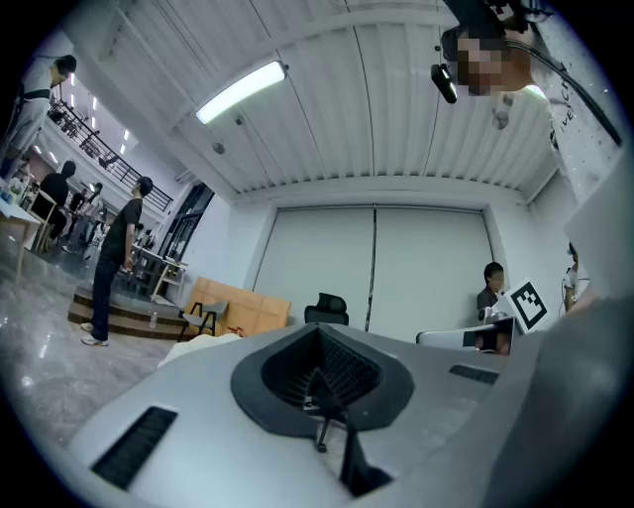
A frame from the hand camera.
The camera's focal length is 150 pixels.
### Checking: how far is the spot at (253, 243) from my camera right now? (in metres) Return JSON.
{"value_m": 2.33}

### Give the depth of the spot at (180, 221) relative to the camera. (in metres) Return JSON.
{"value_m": 4.63}

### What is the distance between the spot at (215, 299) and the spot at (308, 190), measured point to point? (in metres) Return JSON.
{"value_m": 2.30}

